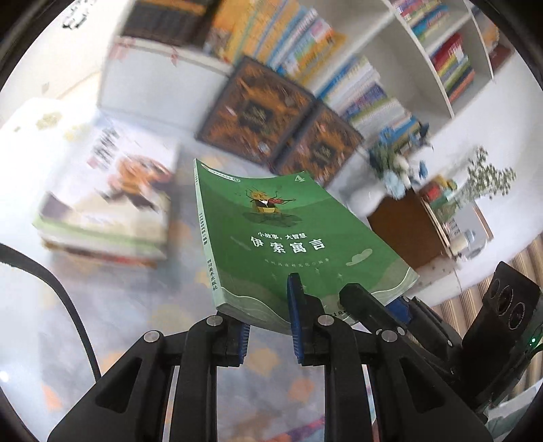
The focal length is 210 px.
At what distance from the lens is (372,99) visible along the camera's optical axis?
20.36 inches

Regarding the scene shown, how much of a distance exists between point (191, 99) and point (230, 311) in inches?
19.04

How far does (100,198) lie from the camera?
19.1 cm

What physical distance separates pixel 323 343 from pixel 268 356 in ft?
0.834

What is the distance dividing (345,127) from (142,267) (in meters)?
0.567

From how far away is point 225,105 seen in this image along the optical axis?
1.318 feet

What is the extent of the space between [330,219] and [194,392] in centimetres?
18.6

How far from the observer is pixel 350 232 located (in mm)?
186

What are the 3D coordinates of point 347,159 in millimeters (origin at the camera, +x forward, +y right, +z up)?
(583, 240, 203)

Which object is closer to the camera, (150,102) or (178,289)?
(178,289)

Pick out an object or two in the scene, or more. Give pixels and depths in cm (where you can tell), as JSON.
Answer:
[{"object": "green paperback book", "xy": [288, 231]}, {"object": "patterned carpet", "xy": [136, 306], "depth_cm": 20.9}, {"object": "brown cabinet", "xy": [407, 228], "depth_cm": 65.0}]

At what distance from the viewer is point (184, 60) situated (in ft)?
1.020

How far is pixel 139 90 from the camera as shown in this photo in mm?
334

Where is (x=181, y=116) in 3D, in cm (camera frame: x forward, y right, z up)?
(42.7, -21.4, 26.7)

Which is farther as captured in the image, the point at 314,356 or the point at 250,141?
the point at 250,141

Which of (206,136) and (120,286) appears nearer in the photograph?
(120,286)

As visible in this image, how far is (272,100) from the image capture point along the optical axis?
16.06 inches

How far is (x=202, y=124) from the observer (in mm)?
429
